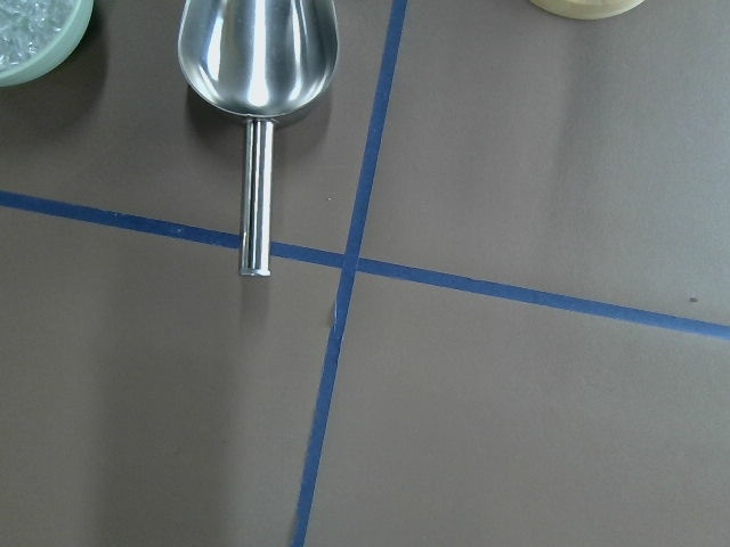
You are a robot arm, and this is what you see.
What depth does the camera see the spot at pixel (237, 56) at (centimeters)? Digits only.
33.6
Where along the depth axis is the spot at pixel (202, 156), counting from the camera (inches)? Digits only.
14.1
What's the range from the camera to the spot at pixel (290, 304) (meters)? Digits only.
0.367
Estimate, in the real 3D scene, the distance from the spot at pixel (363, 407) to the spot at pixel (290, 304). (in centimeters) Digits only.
8.9
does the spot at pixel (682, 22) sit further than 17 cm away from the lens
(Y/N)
Y
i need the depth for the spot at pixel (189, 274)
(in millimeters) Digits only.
360
